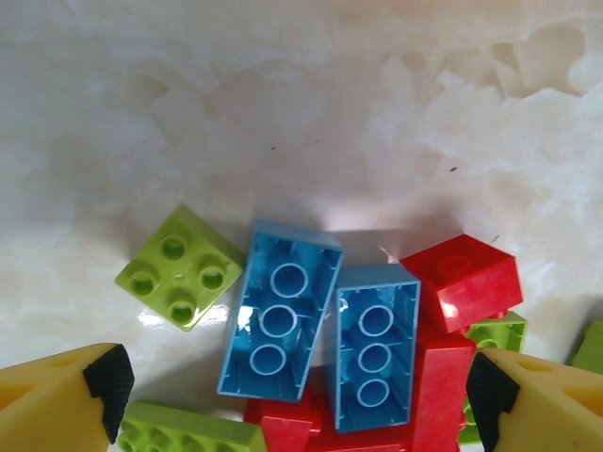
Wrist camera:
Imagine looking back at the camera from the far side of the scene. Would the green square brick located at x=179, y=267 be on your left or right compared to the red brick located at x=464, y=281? Right.
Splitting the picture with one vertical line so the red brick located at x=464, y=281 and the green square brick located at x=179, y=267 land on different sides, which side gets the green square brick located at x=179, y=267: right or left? Left.
